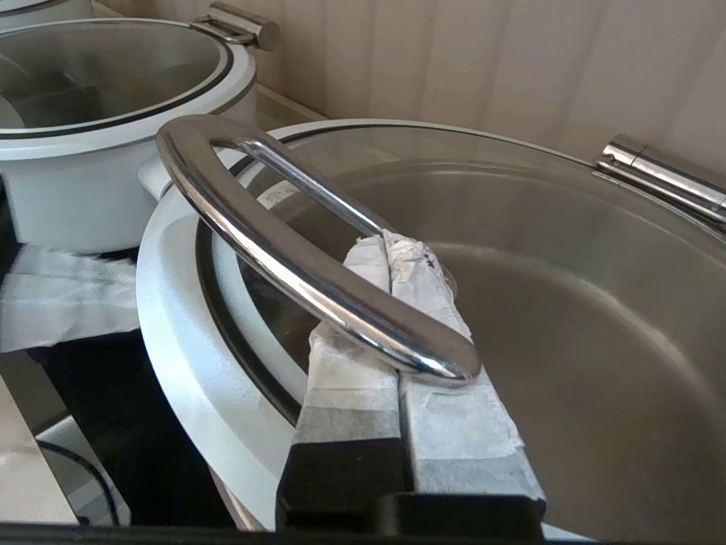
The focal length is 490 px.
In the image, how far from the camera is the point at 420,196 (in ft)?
1.07

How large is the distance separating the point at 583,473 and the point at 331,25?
497mm

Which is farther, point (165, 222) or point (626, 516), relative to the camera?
point (626, 516)

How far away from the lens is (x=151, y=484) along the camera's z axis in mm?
278

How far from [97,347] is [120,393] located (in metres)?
0.05

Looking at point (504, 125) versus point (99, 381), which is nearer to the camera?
point (99, 381)

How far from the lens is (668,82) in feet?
1.12

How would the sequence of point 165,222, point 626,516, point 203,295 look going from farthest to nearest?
point 626,516 → point 165,222 → point 203,295

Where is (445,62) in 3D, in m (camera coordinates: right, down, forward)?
(0.077, -0.199, 0.462)

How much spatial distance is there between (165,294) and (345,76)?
18.76 inches

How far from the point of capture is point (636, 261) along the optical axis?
323mm

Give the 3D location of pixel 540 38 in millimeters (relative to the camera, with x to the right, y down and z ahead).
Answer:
(140, -185, 388)

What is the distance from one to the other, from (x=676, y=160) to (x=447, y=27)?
0.23m

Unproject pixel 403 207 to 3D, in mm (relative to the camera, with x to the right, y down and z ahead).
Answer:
(26, -43, 322)

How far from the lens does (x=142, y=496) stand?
273mm

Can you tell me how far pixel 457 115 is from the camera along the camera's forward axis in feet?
1.57

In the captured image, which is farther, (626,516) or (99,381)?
(99,381)

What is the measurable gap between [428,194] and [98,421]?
0.26m

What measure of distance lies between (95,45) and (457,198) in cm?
48.7

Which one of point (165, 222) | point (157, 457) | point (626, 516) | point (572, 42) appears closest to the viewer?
point (165, 222)

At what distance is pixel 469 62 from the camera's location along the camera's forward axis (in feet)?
1.46

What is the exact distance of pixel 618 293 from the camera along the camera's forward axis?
0.33 m

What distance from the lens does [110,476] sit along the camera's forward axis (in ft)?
0.92
